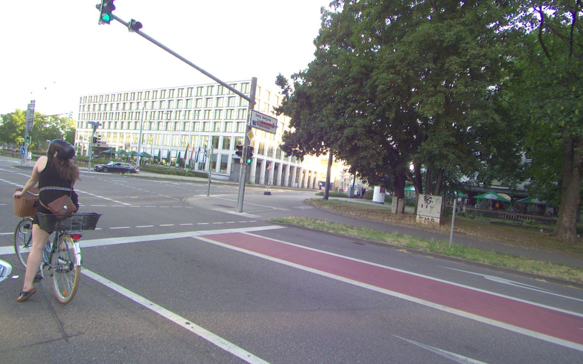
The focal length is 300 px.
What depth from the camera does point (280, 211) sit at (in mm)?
16848

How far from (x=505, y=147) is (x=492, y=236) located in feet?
16.9

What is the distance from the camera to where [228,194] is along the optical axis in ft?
83.1

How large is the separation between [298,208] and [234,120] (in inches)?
2194

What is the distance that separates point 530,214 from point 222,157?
59.0 metres

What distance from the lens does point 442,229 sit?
579 inches

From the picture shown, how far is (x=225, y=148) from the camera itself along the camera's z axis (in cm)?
7177

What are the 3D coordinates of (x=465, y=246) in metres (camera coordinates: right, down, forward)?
(6.52, 2.03, 11.29)

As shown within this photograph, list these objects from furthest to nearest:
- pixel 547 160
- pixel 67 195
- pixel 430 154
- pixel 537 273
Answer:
pixel 547 160 → pixel 430 154 → pixel 537 273 → pixel 67 195

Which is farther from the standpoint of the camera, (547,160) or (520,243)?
(547,160)

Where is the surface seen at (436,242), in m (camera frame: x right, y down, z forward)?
(5.54, 1.94, 11.54)

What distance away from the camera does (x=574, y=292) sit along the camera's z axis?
700 cm

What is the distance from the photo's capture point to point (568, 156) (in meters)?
14.7

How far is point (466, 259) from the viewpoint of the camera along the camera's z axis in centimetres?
905

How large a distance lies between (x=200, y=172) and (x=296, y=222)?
67.3 meters

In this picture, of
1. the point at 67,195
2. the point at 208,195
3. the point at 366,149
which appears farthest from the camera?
the point at 208,195

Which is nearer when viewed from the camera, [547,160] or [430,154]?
[430,154]

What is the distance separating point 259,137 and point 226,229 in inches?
2539

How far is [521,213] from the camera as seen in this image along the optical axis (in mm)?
41852

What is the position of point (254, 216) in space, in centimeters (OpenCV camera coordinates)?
(-177, 119, 1400)

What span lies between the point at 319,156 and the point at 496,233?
10031mm

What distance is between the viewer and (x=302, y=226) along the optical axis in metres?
11.9
